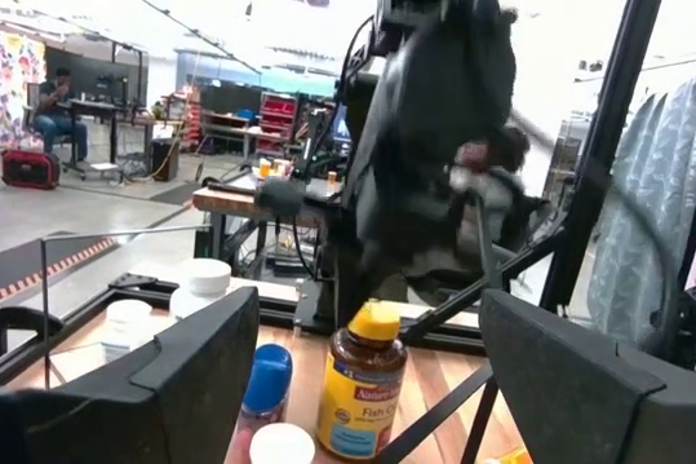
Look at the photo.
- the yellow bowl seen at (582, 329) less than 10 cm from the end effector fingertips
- I can't see the yellow bowl here.
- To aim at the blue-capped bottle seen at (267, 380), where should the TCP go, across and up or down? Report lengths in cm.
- left 7.3 cm; down 18.6 cm
